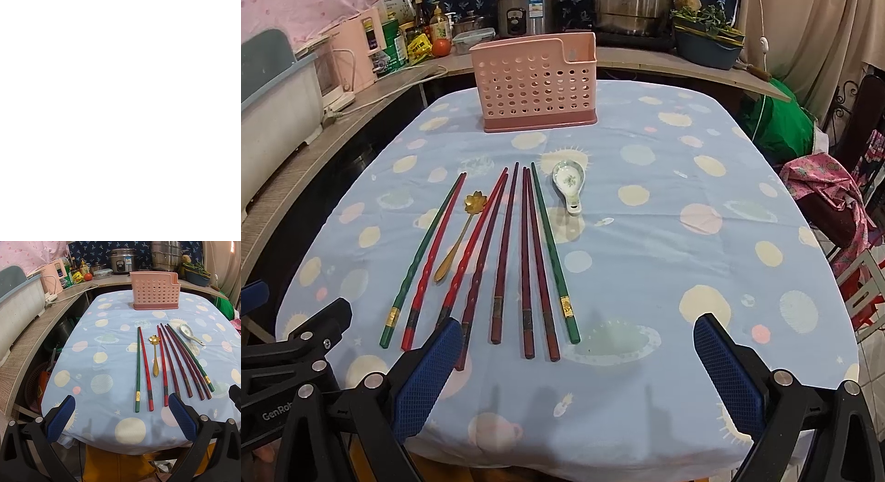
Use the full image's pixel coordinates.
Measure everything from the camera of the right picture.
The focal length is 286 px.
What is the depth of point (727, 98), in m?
0.750
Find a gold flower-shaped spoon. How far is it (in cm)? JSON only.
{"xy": [461, 233], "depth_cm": 28.1}
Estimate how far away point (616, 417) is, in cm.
16.8
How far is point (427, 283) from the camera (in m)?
0.240
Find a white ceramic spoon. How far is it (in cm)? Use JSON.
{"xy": [570, 182], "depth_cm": 32.7}
